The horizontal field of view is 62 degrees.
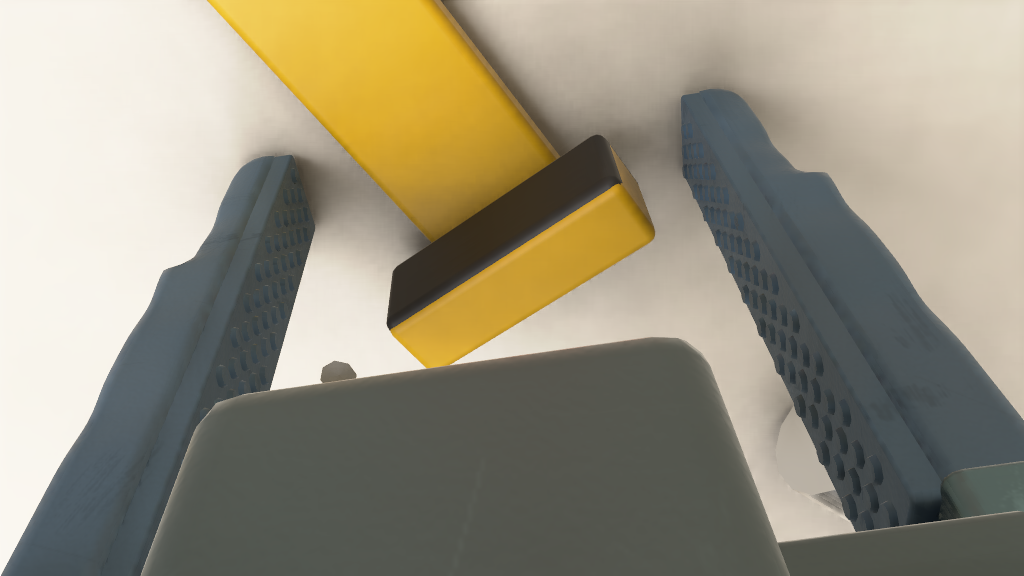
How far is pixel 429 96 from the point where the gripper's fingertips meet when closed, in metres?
0.02

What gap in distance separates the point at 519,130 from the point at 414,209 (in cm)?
2.5

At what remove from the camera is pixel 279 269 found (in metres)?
0.14

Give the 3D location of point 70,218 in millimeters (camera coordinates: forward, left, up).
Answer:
(169, 87, 14)

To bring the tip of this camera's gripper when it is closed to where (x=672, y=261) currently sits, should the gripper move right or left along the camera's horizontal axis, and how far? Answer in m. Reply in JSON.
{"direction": "right", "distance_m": 0.038}

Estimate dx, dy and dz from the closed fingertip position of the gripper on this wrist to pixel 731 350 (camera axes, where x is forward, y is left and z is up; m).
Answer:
(0.030, -0.054, -0.039)

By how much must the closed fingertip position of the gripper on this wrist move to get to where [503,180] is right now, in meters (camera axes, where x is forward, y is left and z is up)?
(-0.007, -0.002, -0.004)

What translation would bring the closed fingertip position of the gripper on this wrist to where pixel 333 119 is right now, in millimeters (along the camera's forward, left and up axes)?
(-15, 28, 6)

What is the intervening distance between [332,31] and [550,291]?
0.06m

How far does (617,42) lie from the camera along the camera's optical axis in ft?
0.51

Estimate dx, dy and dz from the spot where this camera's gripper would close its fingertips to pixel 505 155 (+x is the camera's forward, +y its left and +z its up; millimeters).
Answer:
(-9, -3, 0)

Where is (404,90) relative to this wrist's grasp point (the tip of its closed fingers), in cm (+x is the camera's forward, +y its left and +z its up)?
(-1.7, 1.5, 1.0)

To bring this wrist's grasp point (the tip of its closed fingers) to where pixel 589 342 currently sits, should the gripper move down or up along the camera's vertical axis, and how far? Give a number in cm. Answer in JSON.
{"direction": "down", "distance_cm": 3.7}

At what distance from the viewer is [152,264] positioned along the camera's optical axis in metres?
0.18

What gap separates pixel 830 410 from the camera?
97mm

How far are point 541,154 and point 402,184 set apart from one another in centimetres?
2.7

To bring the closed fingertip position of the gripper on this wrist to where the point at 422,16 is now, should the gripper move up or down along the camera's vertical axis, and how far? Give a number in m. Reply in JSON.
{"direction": "up", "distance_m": 0.021}

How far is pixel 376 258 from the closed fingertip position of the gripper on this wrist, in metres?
0.03

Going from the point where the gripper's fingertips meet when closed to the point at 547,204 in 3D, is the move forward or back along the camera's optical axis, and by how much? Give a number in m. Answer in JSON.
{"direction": "back", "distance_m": 0.020}

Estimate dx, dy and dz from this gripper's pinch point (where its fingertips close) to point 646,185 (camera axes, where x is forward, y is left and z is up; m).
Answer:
(0.005, -0.031, -0.004)
